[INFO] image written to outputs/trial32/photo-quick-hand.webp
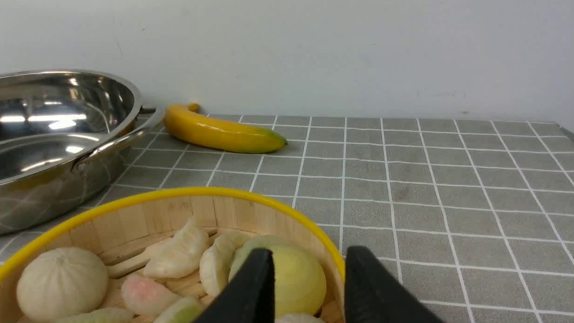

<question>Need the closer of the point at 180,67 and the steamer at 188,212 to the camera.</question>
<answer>steamer at 188,212</answer>
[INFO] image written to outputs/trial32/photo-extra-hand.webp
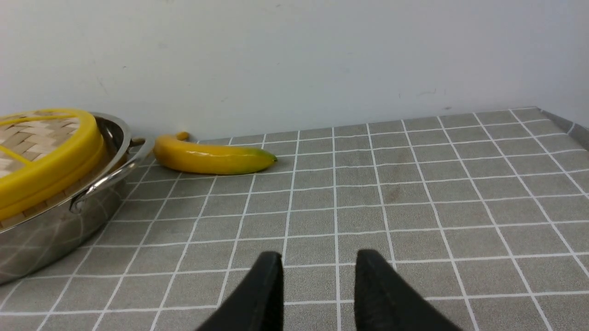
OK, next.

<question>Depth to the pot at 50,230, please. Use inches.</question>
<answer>13.5</answer>
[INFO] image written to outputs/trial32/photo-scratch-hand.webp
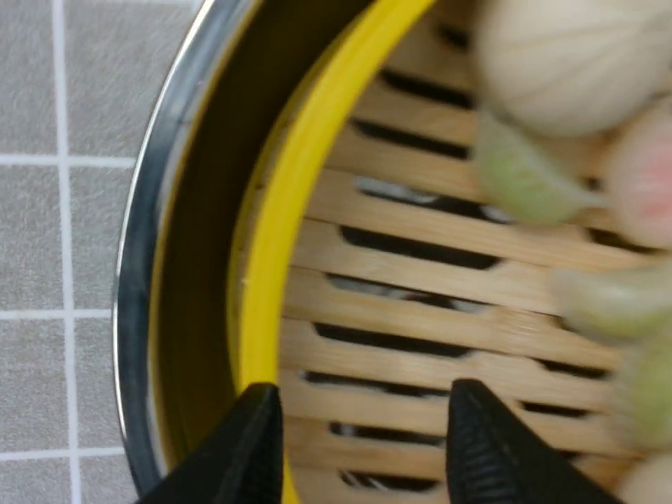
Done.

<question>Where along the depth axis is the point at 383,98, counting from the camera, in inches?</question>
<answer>6.8</answer>
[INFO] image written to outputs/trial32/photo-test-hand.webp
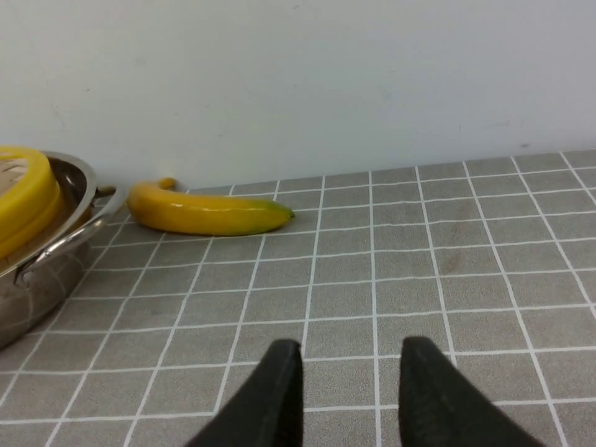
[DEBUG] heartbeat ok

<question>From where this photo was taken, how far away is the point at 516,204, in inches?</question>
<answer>17.3</answer>
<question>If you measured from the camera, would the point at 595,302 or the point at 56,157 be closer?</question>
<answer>point at 595,302</answer>
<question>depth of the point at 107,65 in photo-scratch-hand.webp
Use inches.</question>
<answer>6.5</answer>
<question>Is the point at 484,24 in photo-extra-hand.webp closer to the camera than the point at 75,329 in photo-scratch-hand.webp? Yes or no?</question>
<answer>no</answer>
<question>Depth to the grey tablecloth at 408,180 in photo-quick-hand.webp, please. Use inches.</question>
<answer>16.0</answer>
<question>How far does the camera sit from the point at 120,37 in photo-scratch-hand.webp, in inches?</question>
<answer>6.4</answer>
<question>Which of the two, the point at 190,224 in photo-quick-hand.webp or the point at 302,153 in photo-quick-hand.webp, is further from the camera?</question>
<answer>point at 302,153 in photo-quick-hand.webp</answer>
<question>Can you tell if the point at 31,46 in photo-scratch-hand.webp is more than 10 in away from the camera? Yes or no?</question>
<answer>no</answer>
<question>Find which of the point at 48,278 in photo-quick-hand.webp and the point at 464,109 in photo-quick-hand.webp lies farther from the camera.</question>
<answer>point at 464,109 in photo-quick-hand.webp</answer>
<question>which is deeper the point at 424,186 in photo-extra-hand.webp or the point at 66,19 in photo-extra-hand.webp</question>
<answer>point at 66,19 in photo-extra-hand.webp</answer>
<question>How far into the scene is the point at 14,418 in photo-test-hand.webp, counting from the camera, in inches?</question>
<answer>13.0</answer>
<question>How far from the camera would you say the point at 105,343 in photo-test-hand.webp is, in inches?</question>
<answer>14.8</answer>
